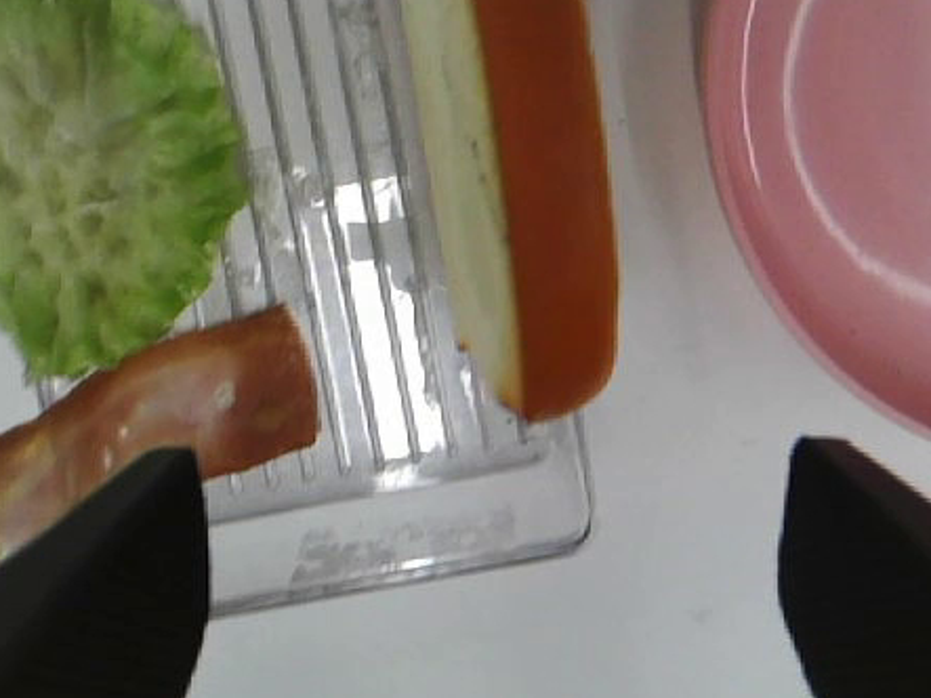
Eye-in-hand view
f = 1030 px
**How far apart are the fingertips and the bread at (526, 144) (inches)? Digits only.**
2.6

